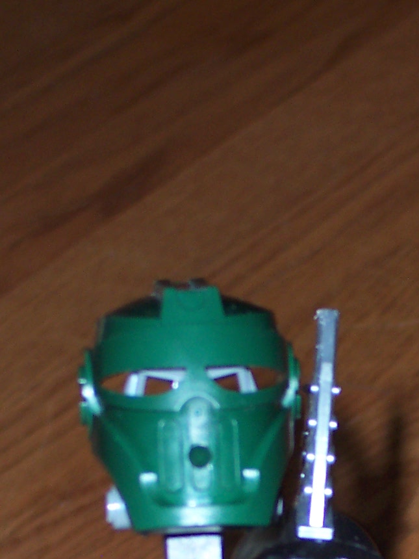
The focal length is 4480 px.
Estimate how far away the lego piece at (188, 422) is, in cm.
63.2
